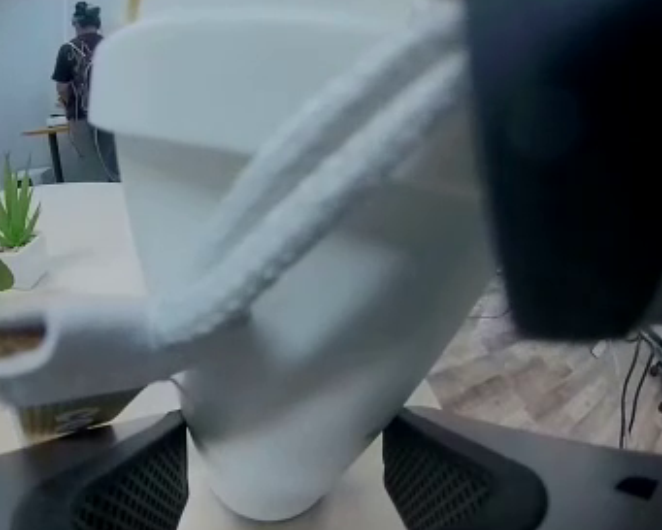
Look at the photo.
**Depth estimate for the spot at pixel (18, 253), please. Measure in centimeters.**
about 17.7 centimeters

**Kindly provide the distance between the spot at pixel (41, 286) and the white bottle at pixel (317, 334). Measure in centimeters.**
about 32.5 centimeters

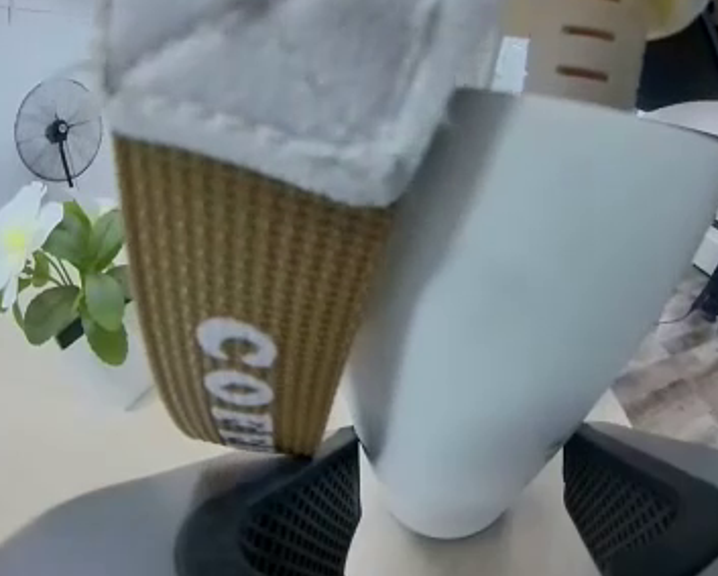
**Depth estimate for the spot at pixel (566, 528), please. Measure in centimeters.**
about 10.4 centimeters

**Kindly provide the distance between the spot at pixel (716, 401) and the spot at pixel (686, 377). Measure in centimeters.**
about 18.5 centimeters

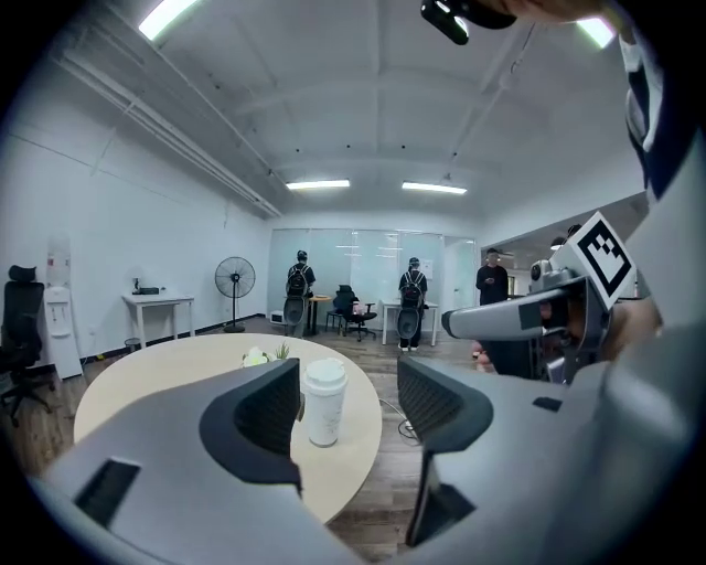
**Depth estimate for the spot at pixel (267, 347), please. Measure in centimeters.**
about 73.7 centimeters

**Kindly provide the distance between the spot at pixel (267, 347) and the bottle at pixel (325, 400). Measure in centimeters.**
about 62.0 centimeters

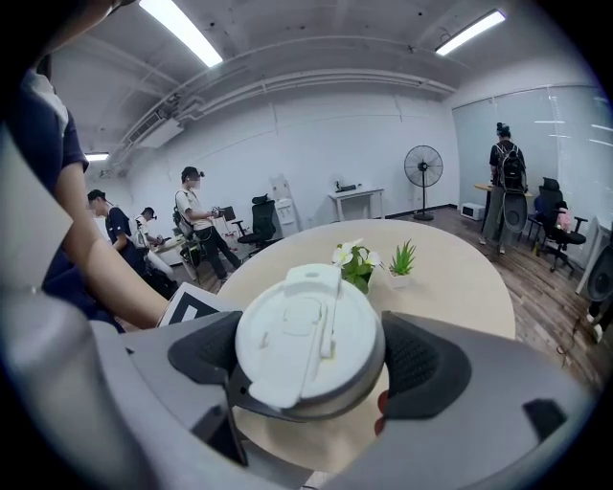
**Depth estimate for the spot at pixel (240, 283), please. Measure in centimeters.**
about 50.9 centimeters

**Kindly provide the distance between the white flip-tab lid at pixel (308, 339) and the spot at pixel (221, 184). Measure in centimeters.**
about 309.7 centimeters

